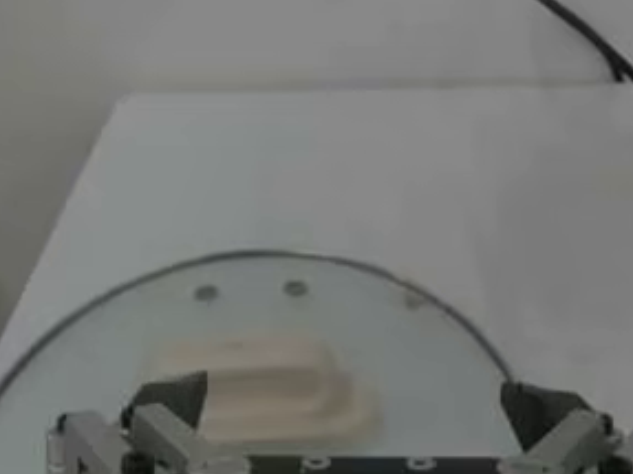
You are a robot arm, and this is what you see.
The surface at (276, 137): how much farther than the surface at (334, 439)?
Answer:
24.4cm
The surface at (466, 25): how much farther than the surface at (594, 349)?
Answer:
20.2cm
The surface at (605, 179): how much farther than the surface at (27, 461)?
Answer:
17.2cm
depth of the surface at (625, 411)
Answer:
37.6cm
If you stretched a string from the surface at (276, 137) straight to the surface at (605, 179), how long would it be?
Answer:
25.2cm
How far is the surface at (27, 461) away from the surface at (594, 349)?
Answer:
30.6cm
